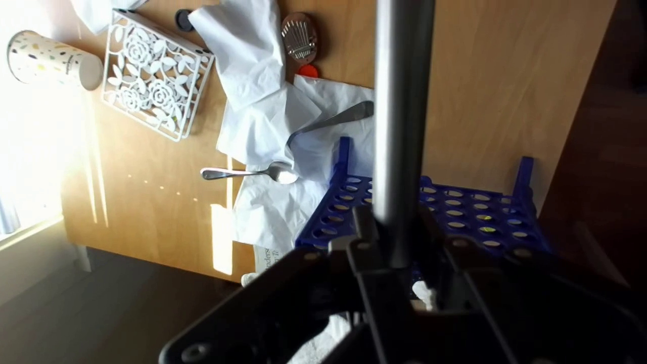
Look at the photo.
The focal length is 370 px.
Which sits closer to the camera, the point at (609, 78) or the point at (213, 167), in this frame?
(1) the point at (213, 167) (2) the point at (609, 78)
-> 1
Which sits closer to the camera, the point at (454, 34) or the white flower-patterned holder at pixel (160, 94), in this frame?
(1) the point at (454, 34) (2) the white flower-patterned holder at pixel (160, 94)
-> 1
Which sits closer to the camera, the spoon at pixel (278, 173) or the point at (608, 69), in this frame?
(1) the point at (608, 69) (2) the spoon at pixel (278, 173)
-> 2
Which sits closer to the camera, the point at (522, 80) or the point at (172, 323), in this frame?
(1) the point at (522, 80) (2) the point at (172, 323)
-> 1
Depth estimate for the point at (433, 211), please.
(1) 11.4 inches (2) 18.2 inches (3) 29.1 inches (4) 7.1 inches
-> 2
